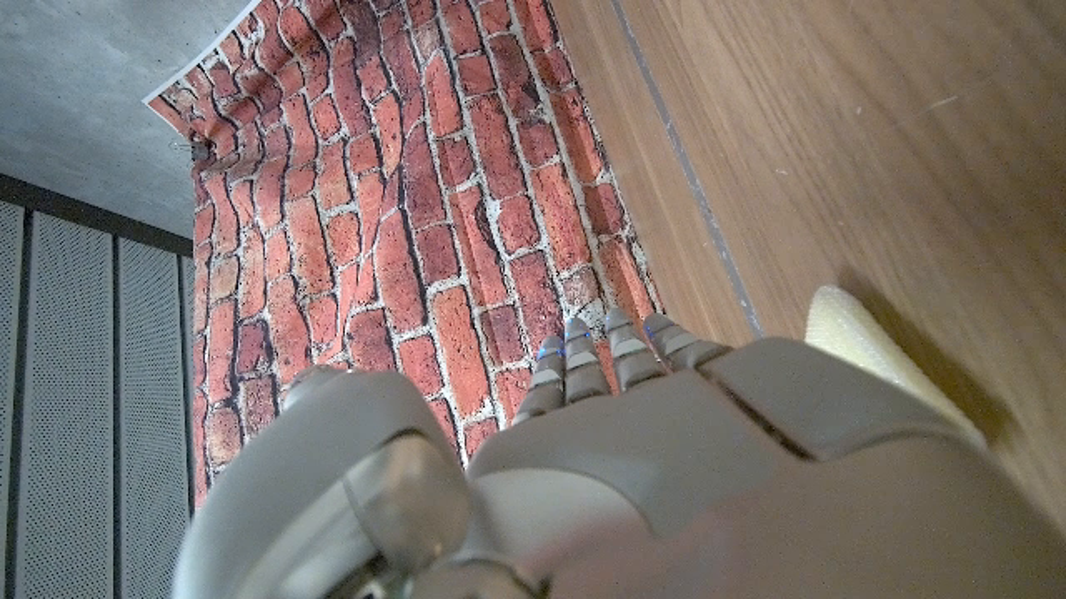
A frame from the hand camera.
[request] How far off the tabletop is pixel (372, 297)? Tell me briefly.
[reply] It's 0.415 m up.
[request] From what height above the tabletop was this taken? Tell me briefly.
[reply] The camera is at 0.122 m.
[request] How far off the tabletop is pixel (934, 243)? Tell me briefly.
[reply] It's 0.000 m up.
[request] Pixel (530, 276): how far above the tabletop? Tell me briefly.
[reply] It's 0.172 m up.
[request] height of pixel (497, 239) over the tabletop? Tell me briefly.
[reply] Its height is 0.206 m.
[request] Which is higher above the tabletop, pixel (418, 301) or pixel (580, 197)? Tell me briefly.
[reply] It's pixel (418, 301).
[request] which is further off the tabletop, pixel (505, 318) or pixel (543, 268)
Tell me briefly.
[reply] Pixel (505, 318) is higher.
